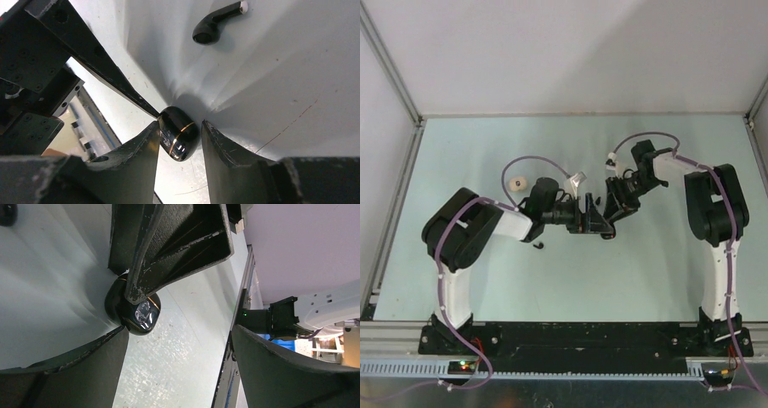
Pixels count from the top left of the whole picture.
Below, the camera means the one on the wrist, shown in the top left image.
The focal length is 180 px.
distance from the black charging case at (177,134) to pixel (162,49) is roughly 2.7 inches
distance from pixel (82,142) to pixel (301,30) is roughly 39.2 inches
distance from pixel (97,183) to pixel (319,17) is roughly 3.7 inches
distance from pixel (68,192) to pixel (96,143) is roughly 27.8 inches
Relative to the camera, the black charging case at (177,134) sits at a depth of 5.7 inches.
The camera is separated from pixel (97,183) by 1.9 inches.
Measured from the camera, the closer of pixel (162,49) and pixel (319,17) is pixel (319,17).
